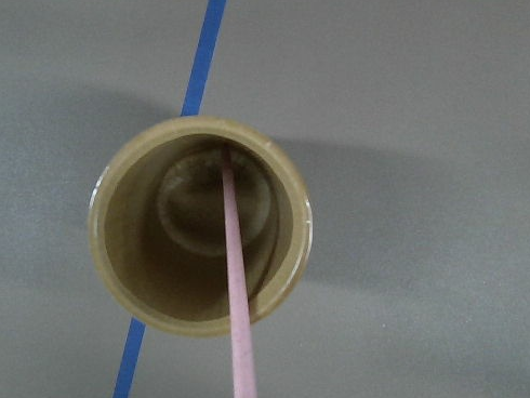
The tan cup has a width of 8.1 centimeters.
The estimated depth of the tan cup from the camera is 18.8 centimeters.
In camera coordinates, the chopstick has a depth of 15.8 centimeters.
